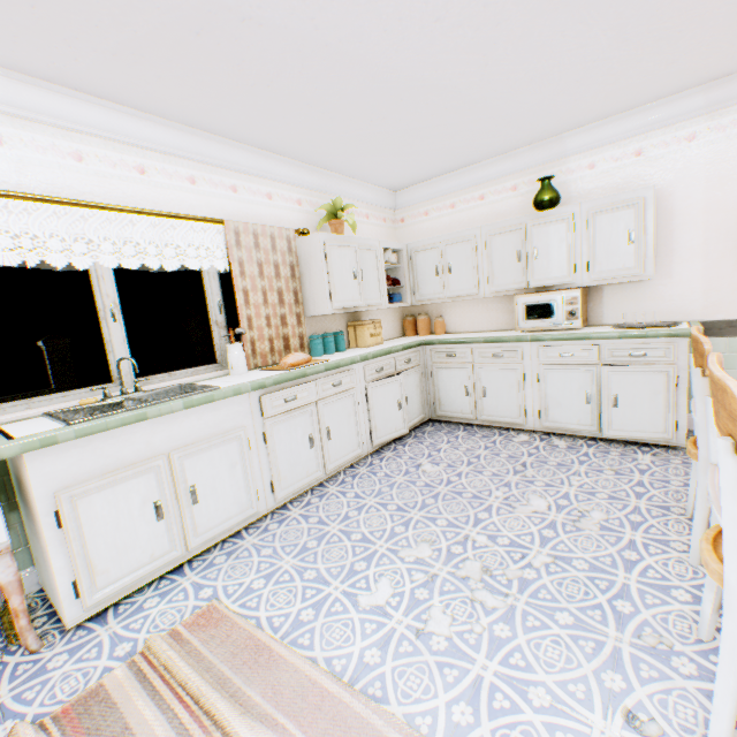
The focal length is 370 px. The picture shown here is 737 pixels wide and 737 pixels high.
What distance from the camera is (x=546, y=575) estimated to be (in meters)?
2.07

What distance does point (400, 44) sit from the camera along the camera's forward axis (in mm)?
2340

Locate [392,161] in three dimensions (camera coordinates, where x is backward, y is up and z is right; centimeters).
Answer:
(-419, 235, 27)

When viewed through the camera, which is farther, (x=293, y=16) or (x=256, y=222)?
(x=256, y=222)

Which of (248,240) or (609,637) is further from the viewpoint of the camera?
(248,240)

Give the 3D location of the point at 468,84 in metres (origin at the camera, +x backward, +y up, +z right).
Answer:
(-2.86, 2.20, 0.77)

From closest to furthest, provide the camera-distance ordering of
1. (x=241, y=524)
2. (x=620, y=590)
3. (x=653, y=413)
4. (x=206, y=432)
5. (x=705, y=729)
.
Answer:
(x=705, y=729)
(x=620, y=590)
(x=206, y=432)
(x=241, y=524)
(x=653, y=413)

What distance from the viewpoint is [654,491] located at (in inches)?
109

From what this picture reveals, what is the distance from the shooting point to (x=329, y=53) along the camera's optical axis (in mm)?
2354

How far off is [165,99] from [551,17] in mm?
2608

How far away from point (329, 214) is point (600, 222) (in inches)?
110

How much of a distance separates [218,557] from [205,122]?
11.0ft

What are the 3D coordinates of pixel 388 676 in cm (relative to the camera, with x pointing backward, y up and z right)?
(-159, -133, 9)

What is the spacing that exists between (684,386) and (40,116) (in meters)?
5.29

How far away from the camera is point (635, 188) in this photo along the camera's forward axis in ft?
12.3

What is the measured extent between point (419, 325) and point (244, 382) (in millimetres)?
3153

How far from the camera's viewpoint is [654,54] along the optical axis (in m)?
2.73

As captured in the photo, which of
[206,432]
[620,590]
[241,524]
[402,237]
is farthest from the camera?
[402,237]

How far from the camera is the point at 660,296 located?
3.79 metres

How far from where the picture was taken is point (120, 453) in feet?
7.11

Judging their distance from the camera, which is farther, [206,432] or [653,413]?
[653,413]

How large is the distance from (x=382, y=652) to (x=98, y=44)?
354 centimetres

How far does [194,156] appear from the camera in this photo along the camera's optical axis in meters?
3.14
